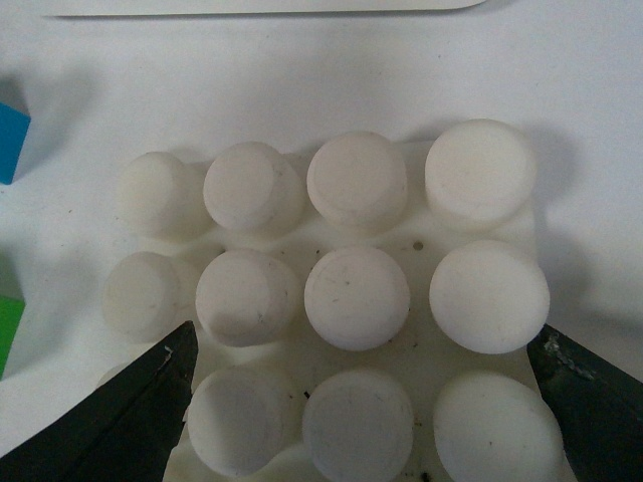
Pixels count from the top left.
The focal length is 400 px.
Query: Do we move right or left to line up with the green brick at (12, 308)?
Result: Looks like left.
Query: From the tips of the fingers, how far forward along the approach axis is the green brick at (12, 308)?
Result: Approx. 0.041 m.
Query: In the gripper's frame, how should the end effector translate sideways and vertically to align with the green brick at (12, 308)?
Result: Move 0.125 m to the left and 0.026 m down.
